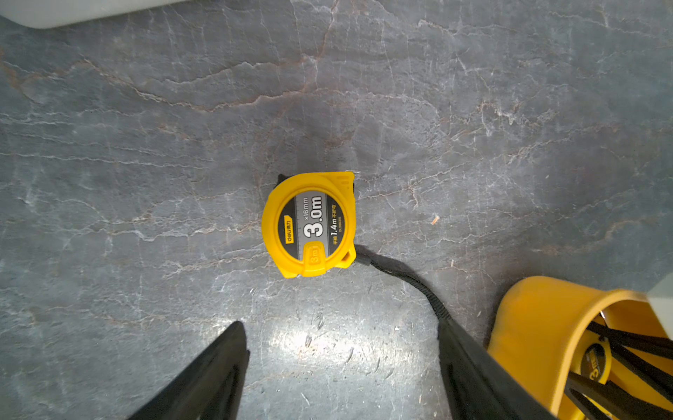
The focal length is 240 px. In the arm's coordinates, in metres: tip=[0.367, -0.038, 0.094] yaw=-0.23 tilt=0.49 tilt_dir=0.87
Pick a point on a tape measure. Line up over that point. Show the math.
Tape measure: at (309, 209)
Going straight down, the gripper lands at: (314, 272)
Gap right in the picture ≈ -0.007 m
Gap up in the picture ≈ 0.046 m
Picture right, in the arm's axes = (cos(yaw), sin(yaw)) = (cos(-0.23), sin(-0.23)) = (0.974, -0.228)
Picture up, in the arm's axes = (-sin(yaw), cos(yaw)) = (0.228, 0.974)
Move = gap right × picture right + gap up × picture up = -0.007 × (0.974, -0.228) + 0.046 × (0.228, 0.974) = (0.004, 0.046) m
Target = tip + move = (0.367, -0.038) + (0.004, 0.046) = (0.371, 0.008) m
Distance to move = √(0.004² + 0.046²) = 0.046 m
Lined up before the move (within 0.02 m)? 0.046 ≥ 0.02, so no
